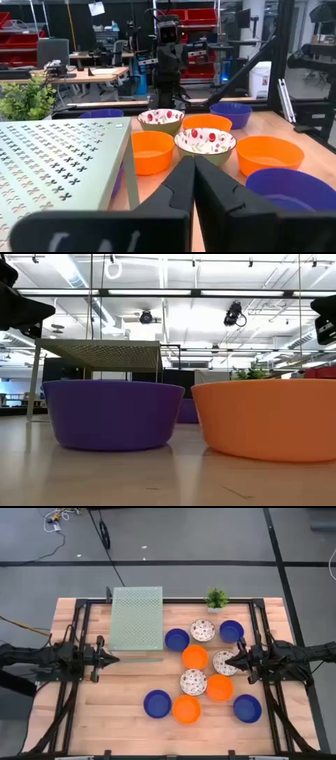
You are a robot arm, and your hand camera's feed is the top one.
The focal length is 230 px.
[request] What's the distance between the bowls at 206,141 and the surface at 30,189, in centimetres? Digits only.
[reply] 37.3
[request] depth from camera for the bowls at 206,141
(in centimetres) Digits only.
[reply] 48.1
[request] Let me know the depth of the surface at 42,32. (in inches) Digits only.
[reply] 165.3
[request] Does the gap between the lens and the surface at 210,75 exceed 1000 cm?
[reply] no
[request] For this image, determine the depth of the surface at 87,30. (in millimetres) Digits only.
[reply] 4273
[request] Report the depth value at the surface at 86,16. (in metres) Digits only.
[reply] 4.201
